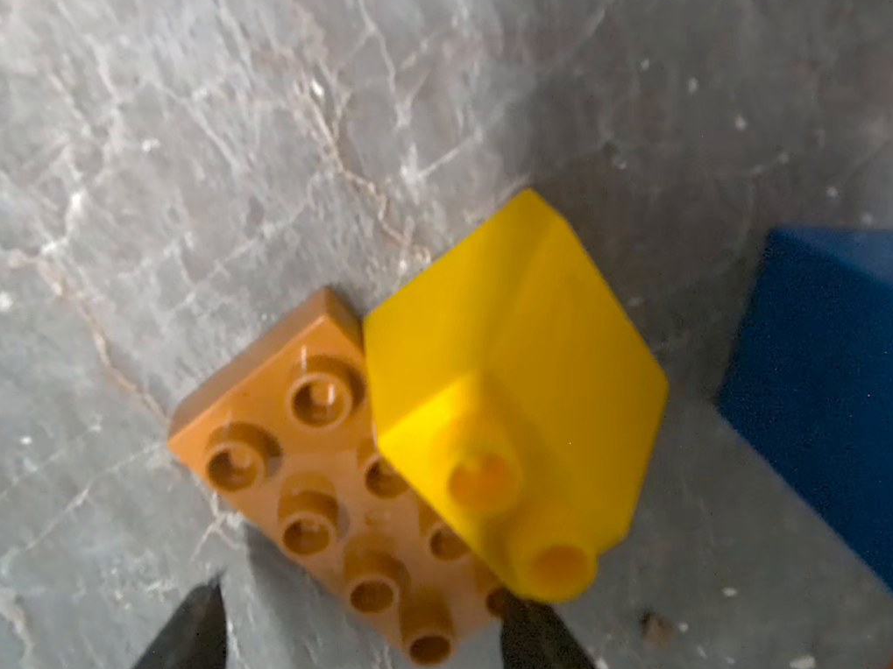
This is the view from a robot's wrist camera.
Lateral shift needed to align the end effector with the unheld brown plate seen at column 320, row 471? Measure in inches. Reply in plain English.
Something like 0.3 in to the left.
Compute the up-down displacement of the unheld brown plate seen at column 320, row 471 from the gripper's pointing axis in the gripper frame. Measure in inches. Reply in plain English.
Go 1.1 in up.
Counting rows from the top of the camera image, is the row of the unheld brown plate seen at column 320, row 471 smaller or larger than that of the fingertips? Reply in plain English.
The row number is smaller for the unheld brown plate seen at column 320, row 471.
